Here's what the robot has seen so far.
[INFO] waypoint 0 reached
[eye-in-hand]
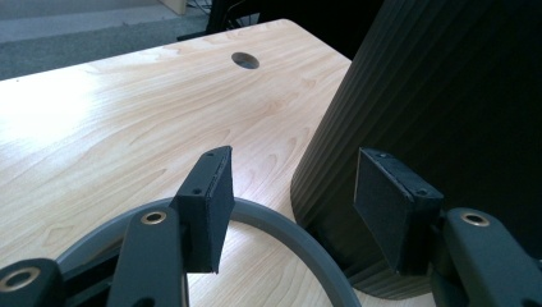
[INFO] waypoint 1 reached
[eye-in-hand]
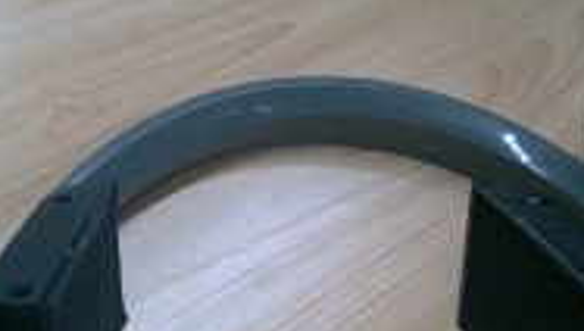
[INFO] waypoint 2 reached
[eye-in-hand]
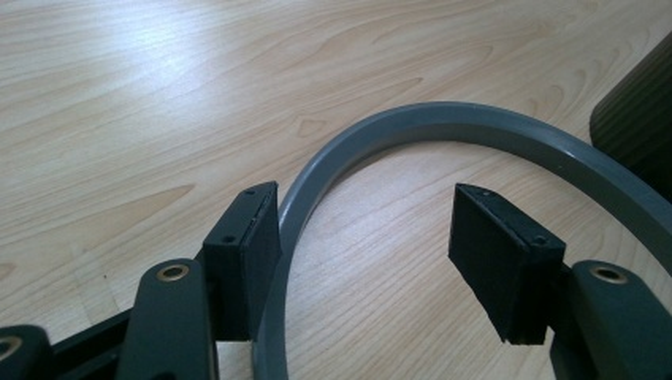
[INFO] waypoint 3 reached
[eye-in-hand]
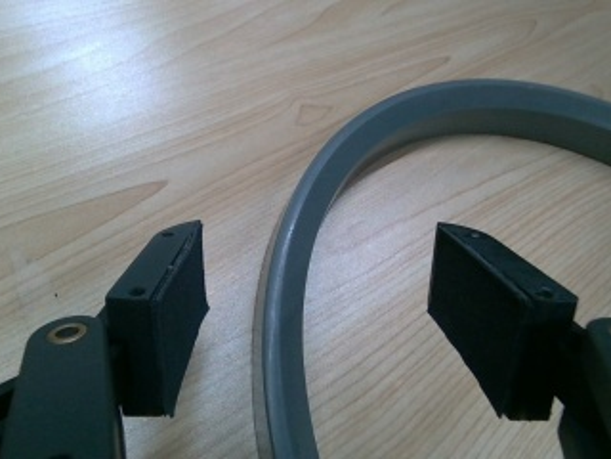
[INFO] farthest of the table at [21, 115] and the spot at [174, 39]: The spot at [174, 39]
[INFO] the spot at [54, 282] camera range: 12 centimetres
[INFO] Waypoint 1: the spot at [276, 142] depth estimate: 23 centimetres
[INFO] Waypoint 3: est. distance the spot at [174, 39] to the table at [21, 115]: 8 centimetres
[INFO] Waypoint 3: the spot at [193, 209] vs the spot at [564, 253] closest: The spot at [193, 209]
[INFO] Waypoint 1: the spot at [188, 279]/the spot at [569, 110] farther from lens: The spot at [569, 110]
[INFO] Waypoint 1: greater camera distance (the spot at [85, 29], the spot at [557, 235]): The spot at [85, 29]
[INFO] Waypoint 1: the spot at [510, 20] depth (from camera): 33 centimetres
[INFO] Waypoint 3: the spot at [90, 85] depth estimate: 17 centimetres
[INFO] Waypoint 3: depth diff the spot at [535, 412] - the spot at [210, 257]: -6 centimetres
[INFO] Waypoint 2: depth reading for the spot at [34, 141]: 16 centimetres
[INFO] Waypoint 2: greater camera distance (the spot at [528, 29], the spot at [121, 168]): The spot at [528, 29]
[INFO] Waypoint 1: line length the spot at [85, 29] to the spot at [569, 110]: 21 centimetres
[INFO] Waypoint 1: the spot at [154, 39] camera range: 25 centimetres
